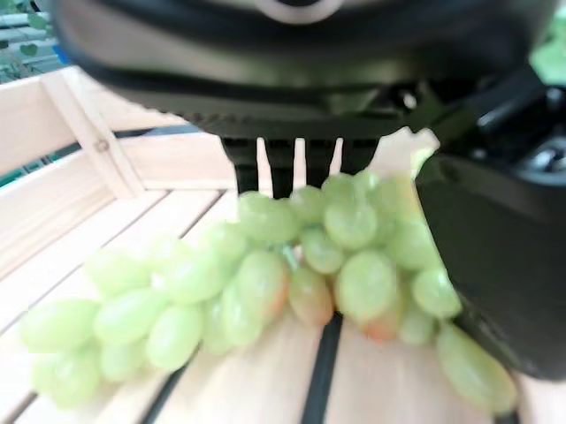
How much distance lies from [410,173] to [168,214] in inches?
8.66

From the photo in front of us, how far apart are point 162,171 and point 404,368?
28.3 centimetres

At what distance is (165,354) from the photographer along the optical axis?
0.352ft

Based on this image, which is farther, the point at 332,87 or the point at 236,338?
the point at 236,338

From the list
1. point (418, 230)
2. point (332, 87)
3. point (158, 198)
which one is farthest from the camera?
point (158, 198)

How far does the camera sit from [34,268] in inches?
8.62

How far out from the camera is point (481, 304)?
81 millimetres

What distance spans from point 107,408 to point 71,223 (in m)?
0.20

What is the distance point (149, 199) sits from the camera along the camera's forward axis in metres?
0.29

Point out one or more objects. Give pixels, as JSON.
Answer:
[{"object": "grapes", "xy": [292, 265]}]

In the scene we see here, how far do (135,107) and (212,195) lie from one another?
0.10 meters

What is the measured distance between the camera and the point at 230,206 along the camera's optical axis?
25.6cm

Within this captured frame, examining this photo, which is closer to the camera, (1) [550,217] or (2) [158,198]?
(1) [550,217]

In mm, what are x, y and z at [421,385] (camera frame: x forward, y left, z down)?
(107, -51, 67)

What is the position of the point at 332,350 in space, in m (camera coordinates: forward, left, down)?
(0.122, -0.017, 0.060)

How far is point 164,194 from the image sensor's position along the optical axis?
0.962 feet

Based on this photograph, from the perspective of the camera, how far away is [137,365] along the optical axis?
0.12 metres

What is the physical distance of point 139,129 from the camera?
264 mm
